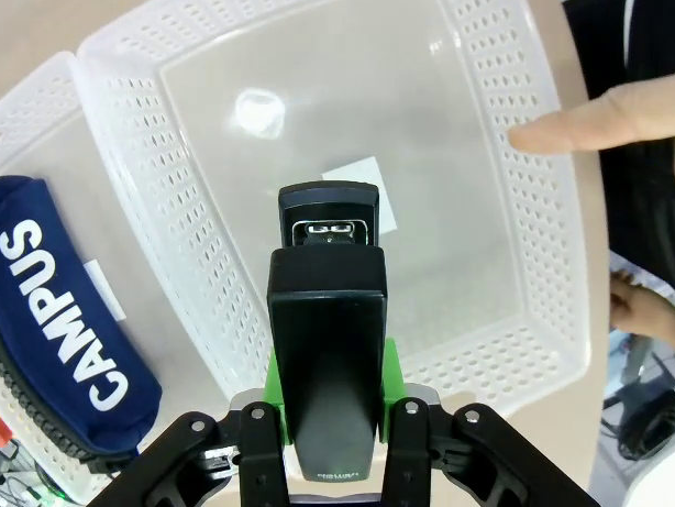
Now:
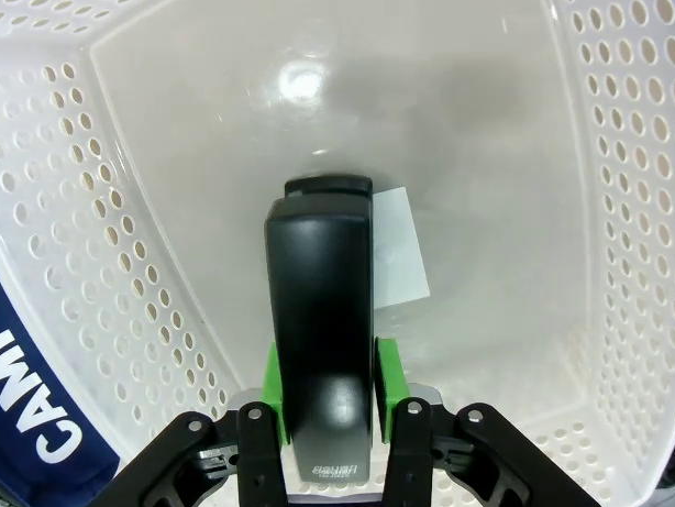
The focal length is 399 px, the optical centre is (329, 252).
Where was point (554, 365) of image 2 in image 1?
[493, 279]
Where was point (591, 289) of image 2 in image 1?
[508, 218]
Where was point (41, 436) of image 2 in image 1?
[93, 386]
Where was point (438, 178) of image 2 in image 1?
[395, 150]
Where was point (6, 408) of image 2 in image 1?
[64, 361]
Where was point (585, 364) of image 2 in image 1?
[517, 278]
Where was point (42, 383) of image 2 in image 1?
[95, 338]
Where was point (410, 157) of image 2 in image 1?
[378, 138]
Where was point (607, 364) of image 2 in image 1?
[531, 271]
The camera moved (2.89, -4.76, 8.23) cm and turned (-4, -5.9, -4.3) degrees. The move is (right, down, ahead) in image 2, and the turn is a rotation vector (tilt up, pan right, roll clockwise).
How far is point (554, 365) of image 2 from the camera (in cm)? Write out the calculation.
In image 1: (493, 279)
Lens distortion: too large to triangulate
Depth by eye ≈ 17.8 cm
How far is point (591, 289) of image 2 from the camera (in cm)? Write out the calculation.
In image 1: (508, 218)
Lens distortion: too large to triangulate
Depth by eye ≈ 15.6 cm
